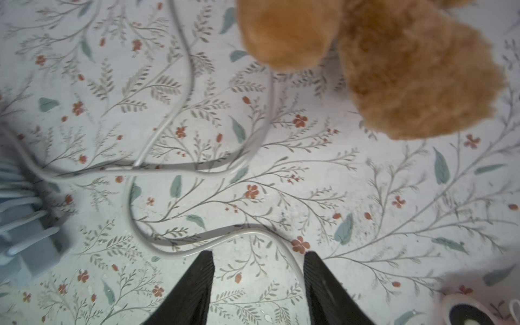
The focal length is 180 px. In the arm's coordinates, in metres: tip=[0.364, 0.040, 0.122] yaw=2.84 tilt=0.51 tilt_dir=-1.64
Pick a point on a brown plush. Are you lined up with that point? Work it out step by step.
Brown plush: pixel (408, 79)
Where the gripper would land: (271, 211)
Gap right in the picture ≈ 0.082 m
Gap up in the picture ≈ 0.093 m
Picture right, in the arm's axes = (cos(yaw), sin(yaw)) = (cos(2.84), sin(2.84)) = (-0.955, 0.297)
Picture up, in the arm's axes = (-sin(yaw), cos(yaw)) = (-0.297, -0.955)
Move = gap right × picture right + gap up × picture up = 0.082 × (-0.955, 0.297) + 0.093 × (-0.297, -0.955) = (-0.106, -0.064) m
Goal = tip + move = (0.364, 0.040) + (-0.106, -0.064) = (0.258, -0.024) m
Distance to move = √((-0.106)² + (-0.064)²) = 0.124 m
Lined up (within 0.02 m)? 0.124 ≥ 0.02, so no
